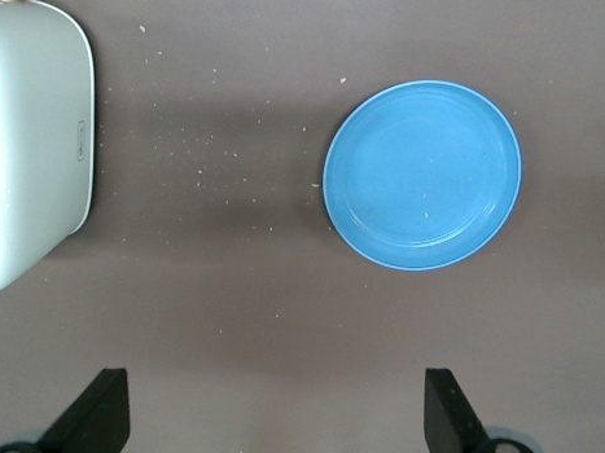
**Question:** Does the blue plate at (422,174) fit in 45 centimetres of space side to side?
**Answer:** yes

